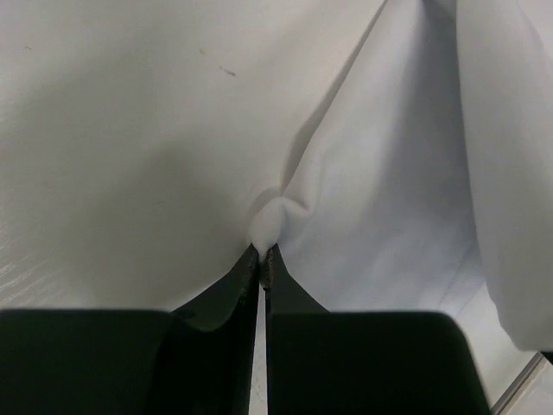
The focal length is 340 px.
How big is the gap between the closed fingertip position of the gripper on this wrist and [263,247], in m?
0.007

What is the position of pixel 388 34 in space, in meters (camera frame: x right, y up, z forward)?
(0.047, 0.074, 0.142)

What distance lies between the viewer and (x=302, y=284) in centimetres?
16.0

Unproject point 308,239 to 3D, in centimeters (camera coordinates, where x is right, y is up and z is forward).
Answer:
(1.4, -1.3, 15.2)

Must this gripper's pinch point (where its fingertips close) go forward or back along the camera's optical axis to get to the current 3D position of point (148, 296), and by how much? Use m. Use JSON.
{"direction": "back", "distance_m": 0.019}

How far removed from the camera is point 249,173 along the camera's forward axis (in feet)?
0.449

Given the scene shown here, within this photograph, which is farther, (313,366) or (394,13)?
(394,13)

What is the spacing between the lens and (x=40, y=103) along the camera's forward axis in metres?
0.098

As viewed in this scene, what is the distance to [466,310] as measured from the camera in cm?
25.6

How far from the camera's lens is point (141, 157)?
0.115 metres

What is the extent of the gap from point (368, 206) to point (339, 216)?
0.059 feet

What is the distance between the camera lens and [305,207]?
142 mm

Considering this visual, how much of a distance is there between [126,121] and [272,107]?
54 mm

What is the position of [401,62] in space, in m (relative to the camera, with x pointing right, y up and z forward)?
(0.054, 0.064, 0.147)

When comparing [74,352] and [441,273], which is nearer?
[74,352]

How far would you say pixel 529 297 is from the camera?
13.5 cm

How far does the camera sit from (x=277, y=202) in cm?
14.2

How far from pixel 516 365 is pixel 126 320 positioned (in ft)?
1.448

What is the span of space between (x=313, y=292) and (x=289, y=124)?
0.264ft

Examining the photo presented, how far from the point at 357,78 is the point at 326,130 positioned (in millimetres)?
26

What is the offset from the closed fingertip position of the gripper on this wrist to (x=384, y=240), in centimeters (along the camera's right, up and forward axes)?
(6.3, 0.1, 2.8)

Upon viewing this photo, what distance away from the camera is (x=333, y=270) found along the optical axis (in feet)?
0.546

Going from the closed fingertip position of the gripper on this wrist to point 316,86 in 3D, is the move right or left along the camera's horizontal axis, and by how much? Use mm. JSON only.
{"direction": "right", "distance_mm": 23}

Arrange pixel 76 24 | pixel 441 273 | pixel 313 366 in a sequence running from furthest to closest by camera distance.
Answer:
1. pixel 441 273
2. pixel 76 24
3. pixel 313 366

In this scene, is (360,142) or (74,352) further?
(360,142)

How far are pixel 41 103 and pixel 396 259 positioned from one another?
0.172 metres

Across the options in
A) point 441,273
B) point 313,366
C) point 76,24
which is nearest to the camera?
point 313,366
